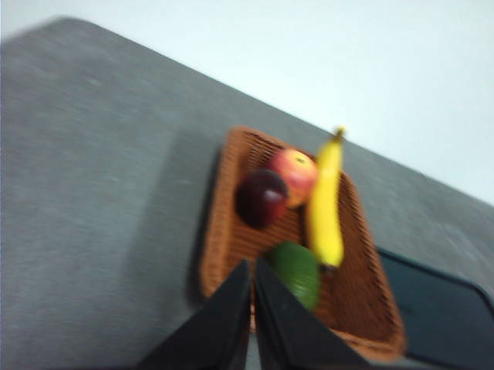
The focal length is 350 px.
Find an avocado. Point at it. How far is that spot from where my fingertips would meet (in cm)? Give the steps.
Where the fingertips would meet: at (255, 269), depth ≈ 12.3 cm
Avocado: at (295, 272), depth ≈ 31.6 cm
Ahead = object depth − fingertip depth = 31.6 − 12.3 = 19.3 cm
Right of the fingertips ≈ 3.7 cm
Down from the fingertips ≈ 4.9 cm
Total distance = √(ahead² + right² + down²) = √(19.3² + 3.7² + 4.9²) = 20.3 cm
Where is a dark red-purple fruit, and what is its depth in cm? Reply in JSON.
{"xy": [260, 197], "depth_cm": 38.5}
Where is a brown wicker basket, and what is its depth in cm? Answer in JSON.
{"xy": [359, 304], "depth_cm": 36.5}
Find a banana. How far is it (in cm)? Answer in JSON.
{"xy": [326, 202], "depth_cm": 44.8}
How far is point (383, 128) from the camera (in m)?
0.791
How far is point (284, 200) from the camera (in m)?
0.397
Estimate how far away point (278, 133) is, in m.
0.672
